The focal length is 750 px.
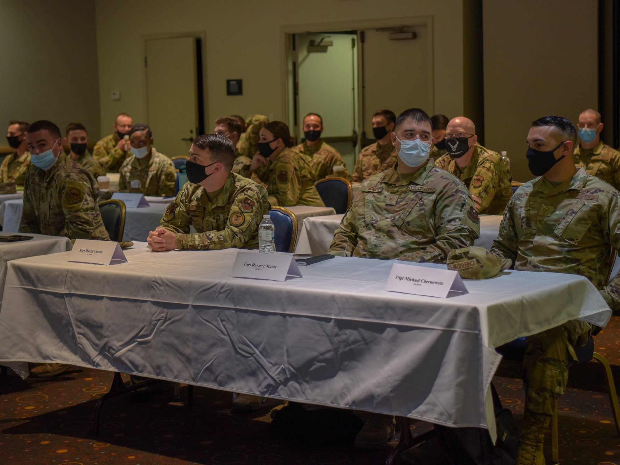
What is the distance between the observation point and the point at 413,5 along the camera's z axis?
8.89 meters

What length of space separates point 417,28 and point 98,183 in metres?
4.49

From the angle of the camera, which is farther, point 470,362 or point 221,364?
point 221,364

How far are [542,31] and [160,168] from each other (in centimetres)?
449

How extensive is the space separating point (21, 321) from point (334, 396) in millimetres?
1444

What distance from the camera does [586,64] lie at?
803cm

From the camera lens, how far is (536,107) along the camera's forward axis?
835cm

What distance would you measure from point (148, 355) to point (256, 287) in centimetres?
57

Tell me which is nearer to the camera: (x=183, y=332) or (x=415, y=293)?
(x=415, y=293)

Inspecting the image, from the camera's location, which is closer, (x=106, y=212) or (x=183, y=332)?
(x=183, y=332)

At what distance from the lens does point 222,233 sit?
341cm

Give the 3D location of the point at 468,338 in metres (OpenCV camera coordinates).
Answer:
(0.44, 0.29, 2.08)

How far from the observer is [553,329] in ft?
8.03

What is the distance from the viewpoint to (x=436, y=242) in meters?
3.10

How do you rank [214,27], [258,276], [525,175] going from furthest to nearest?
[214,27], [525,175], [258,276]

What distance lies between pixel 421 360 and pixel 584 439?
113cm

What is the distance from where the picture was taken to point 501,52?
8444 millimetres

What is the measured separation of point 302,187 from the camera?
5.71 metres

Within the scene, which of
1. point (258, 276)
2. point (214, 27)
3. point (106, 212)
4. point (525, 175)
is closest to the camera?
point (258, 276)

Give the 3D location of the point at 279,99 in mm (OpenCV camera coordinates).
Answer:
(-407, -1754, 9961)

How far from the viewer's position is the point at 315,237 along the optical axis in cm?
477

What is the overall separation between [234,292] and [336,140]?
7809mm

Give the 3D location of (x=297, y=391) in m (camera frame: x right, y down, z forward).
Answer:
(-0.04, 0.51, 2.44)
